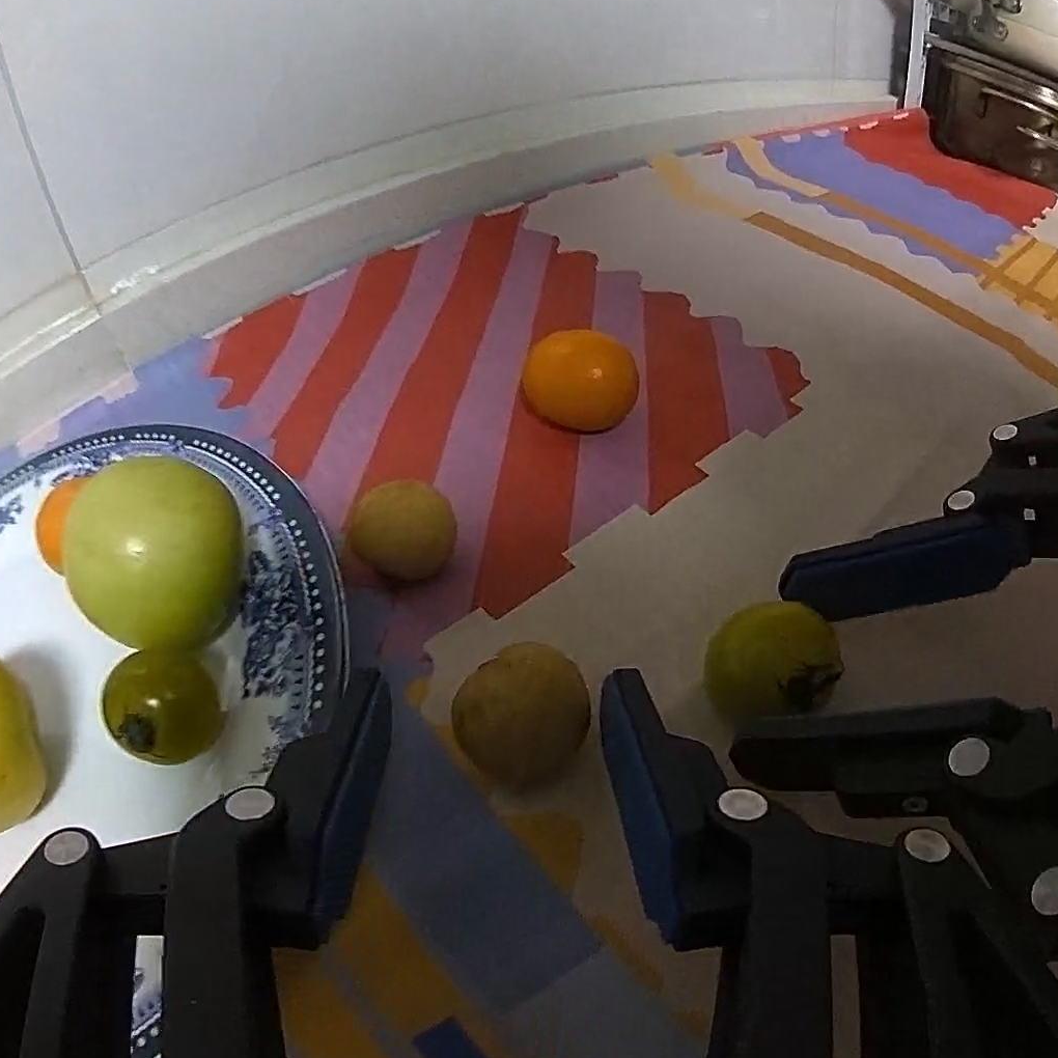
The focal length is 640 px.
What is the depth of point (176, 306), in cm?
23.7
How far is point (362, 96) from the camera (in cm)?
23.9
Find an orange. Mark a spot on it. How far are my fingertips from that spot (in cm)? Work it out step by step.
Where the fingertips would meet: pixel (493, 689), depth ≈ 13.1 cm
Orange: pixel (580, 382), depth ≈ 18.1 cm
Forward = object depth − fingertip depth = 18.1 − 13.1 = 5.0 cm
Right of the fingertips ≈ 2.5 cm
Down from the fingertips ≈ -7.6 cm
Total distance = √(forward² + right² + down²) = √(5.0² + 2.5² + (-7.6)²) = 9.4 cm
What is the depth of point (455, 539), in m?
0.16
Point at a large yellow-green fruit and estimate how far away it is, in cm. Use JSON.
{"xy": [152, 532], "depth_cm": 12.8}
